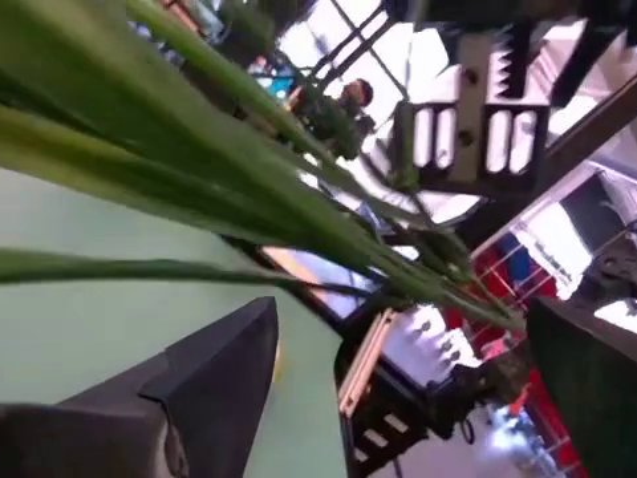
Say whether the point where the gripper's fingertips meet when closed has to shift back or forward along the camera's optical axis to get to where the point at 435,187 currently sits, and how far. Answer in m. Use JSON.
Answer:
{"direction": "forward", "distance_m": 0.054}

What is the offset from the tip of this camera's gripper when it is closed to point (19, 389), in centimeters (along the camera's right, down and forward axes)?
(-18.4, 6.2, 14.3)

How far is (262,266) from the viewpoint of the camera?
0.57 metres

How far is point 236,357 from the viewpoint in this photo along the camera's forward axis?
0.08 metres

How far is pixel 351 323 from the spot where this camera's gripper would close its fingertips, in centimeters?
51.1

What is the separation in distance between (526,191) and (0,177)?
37.5cm

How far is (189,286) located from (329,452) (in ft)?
0.71

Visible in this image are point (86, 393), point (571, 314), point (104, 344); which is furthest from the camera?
point (104, 344)

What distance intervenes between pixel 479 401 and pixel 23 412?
73.7 cm

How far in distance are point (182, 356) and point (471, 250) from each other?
1.717ft

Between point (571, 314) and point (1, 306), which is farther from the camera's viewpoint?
point (1, 306)

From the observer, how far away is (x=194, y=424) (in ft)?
0.22

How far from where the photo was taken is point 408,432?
670mm

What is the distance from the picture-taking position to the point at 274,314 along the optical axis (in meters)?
0.10

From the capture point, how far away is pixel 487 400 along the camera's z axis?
66.6 cm

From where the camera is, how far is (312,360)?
0.52 metres

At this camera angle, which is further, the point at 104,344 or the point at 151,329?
the point at 151,329

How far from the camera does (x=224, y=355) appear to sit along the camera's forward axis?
0.255ft

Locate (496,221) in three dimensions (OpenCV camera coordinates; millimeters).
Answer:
(232, -23, 537)

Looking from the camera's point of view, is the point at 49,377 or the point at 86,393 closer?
the point at 86,393

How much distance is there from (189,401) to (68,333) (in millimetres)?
277

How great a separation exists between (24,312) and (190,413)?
0.901 ft

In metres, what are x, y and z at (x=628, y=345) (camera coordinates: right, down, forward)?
(0.055, 0.019, 0.070)

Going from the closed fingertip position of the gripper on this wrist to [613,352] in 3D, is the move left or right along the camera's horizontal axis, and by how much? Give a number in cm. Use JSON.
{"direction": "right", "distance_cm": 3.0}

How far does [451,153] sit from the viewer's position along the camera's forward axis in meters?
0.16

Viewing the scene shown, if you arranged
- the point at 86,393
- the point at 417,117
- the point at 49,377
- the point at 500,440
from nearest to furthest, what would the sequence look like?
the point at 86,393 < the point at 417,117 < the point at 49,377 < the point at 500,440

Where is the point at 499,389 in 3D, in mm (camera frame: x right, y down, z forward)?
(288, 239, 652)
